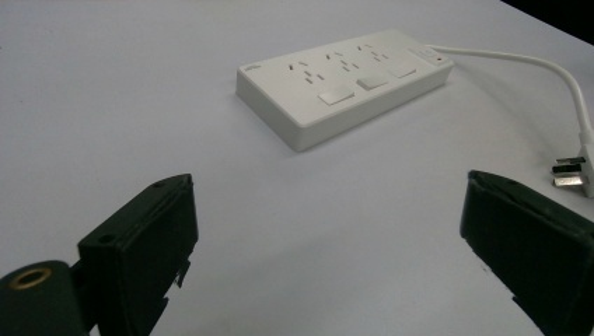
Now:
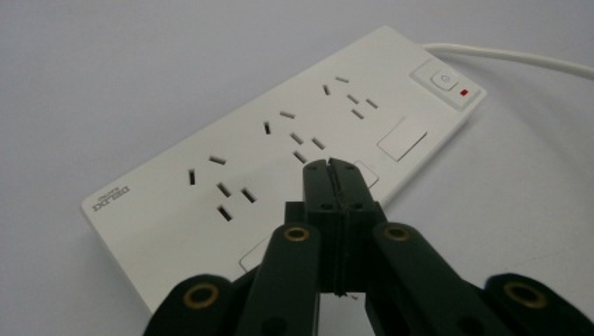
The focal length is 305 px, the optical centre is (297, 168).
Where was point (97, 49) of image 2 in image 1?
[223, 26]
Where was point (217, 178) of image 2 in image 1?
[304, 69]
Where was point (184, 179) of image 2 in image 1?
[287, 67]
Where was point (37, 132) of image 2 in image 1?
[197, 55]
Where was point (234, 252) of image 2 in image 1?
[314, 93]
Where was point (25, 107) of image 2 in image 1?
[189, 44]
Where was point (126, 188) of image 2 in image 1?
[259, 66]
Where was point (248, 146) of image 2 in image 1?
[318, 61]
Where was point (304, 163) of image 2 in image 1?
[348, 71]
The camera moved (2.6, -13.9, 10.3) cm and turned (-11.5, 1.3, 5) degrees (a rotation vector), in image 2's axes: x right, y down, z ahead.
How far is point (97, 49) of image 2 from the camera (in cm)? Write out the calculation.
Match in image 1: (223, 26)
Lens distortion: small
Corrected for the turn = (223, 26) rotated by (11.5, -1.3, -5) degrees = (189, -50)
Disparity in y = -50 - 49 = -99 px
Pixels from centre = -50 - 168 = -218 px
Depth = (focal length × move down - pixels from centre × move ahead) / disparity = (305 × (-13.9) - (-218) × 10.3) / (-99) = (-4239.5 - (-2245.4)) / (-99) = -1994.1 / (-99) = 20.1 cm
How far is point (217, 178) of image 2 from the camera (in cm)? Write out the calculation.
Match in image 1: (304, 69)
Lens distortion: small
Corrected for the turn = (304, 69) rotated by (11.5, -1.3, -5) degrees = (285, -4)
Disparity in y = -4 - 178 = -182 px
Pixels from centre = -4 - 168 = -172 px
Depth = (focal length × move down - pixels from centre × move ahead) / disparity = (305 × (-13.9) - (-172) × 10.3) / (-182) = (-4239.5 - (-1771.6)) / (-182) = -2467.9 / (-182) = 13.6 cm
